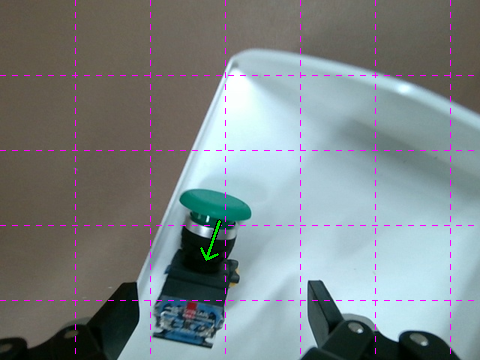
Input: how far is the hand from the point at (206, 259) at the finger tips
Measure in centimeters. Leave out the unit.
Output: 2.1
